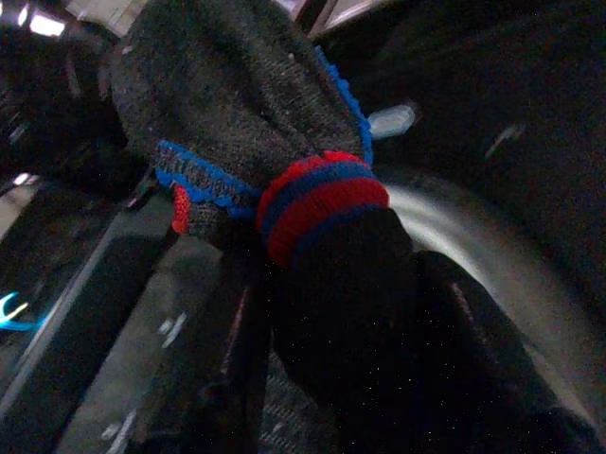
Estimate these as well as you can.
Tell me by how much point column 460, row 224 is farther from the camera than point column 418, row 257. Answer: approx. 205 mm
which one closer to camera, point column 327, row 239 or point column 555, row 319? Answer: point column 327, row 239
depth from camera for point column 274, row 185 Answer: approx. 85 mm
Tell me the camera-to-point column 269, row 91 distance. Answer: approx. 92 mm
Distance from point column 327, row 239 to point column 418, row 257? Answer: approx. 24 mm
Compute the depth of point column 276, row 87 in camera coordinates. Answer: approx. 93 mm
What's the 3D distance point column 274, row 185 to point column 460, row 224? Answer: approx. 240 mm
